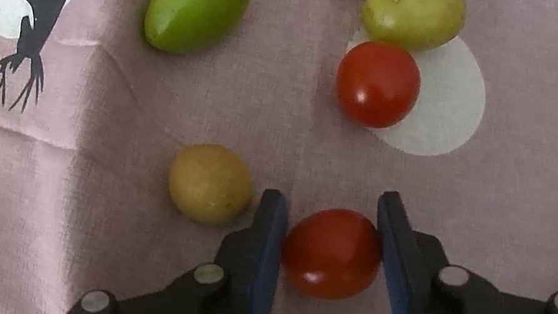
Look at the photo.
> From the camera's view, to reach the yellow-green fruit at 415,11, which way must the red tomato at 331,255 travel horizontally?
Right.
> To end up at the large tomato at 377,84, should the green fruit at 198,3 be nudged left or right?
Right.
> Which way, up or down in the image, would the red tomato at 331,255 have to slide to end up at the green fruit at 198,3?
Up.
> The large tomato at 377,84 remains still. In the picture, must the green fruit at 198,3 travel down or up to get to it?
Down.
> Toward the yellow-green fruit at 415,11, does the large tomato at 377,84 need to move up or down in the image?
Up.
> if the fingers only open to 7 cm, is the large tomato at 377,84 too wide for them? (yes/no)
No.
